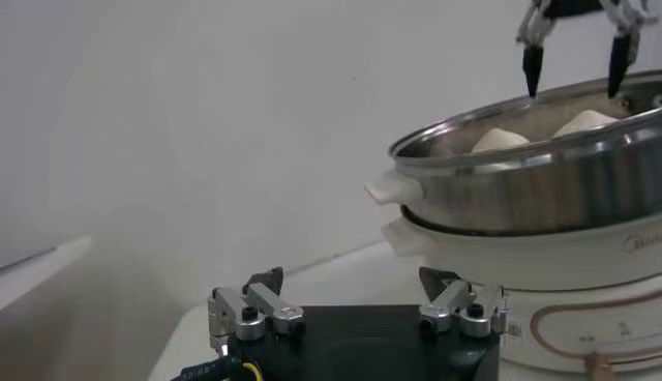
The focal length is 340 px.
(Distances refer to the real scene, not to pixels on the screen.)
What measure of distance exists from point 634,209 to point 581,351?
4.72 inches

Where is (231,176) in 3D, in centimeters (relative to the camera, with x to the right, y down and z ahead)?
(-19.1, -3.2, 63.0)

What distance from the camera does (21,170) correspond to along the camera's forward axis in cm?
57.1

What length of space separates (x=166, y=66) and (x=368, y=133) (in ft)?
1.226

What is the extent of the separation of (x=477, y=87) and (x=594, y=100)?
0.265 metres

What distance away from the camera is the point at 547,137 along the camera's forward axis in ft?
1.458

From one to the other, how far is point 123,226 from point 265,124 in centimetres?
32.0

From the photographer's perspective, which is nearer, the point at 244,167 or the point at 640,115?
the point at 640,115

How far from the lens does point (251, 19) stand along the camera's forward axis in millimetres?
579

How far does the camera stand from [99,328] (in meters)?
0.654

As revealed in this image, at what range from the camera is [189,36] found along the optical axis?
1.870 feet

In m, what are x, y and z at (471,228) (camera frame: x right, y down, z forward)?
(0.114, 0.029, 0.283)

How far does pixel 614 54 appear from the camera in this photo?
12.71 inches

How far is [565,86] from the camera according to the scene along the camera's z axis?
0.431 metres

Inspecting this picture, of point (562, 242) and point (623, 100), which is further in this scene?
point (623, 100)

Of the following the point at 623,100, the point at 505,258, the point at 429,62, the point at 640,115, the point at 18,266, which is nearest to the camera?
the point at 640,115

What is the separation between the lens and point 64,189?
58.9 cm

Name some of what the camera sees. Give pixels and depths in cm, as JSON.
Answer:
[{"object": "steamer wall", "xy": [538, 186], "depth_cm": 24.4}]
